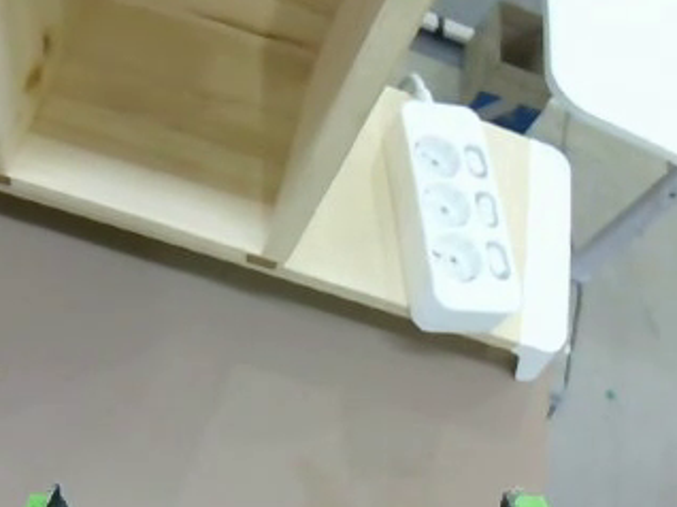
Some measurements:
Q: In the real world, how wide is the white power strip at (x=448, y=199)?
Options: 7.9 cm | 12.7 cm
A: 7.9 cm
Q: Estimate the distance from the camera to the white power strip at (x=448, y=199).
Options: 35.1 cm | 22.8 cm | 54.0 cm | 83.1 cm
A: 54.0 cm
